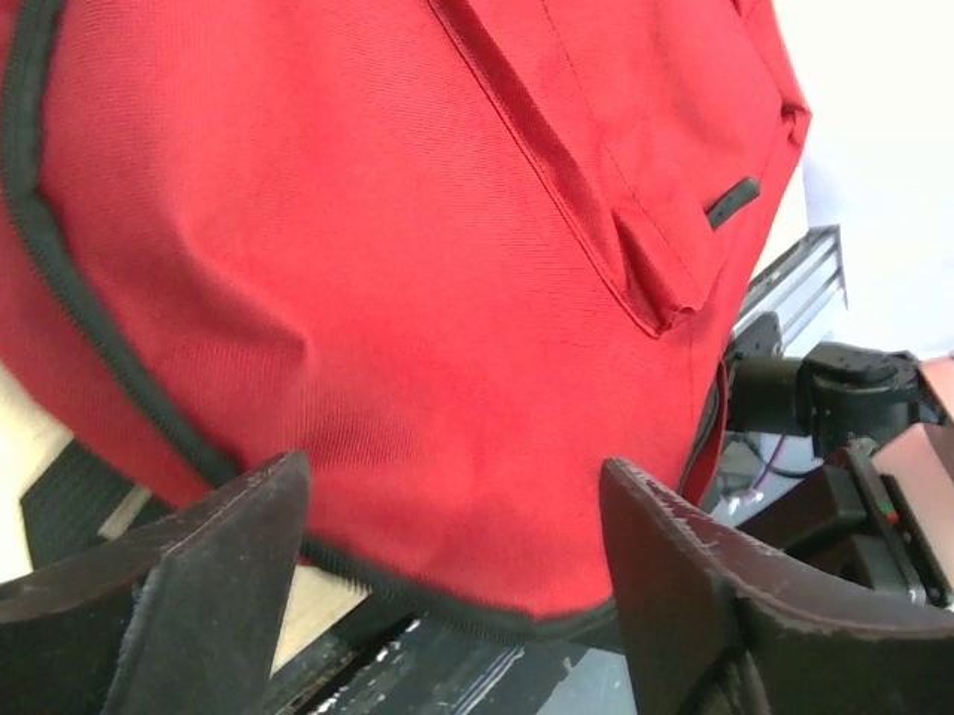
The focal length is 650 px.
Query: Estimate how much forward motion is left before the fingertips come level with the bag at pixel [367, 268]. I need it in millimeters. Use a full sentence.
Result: The remaining forward travel before the fingers are even with the bag at pixel [367, 268] is 77 millimeters.
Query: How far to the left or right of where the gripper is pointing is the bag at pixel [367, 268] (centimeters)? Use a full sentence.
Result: Laterally, the bag at pixel [367, 268] lies away from the gripper tips by 3.0 centimeters left.
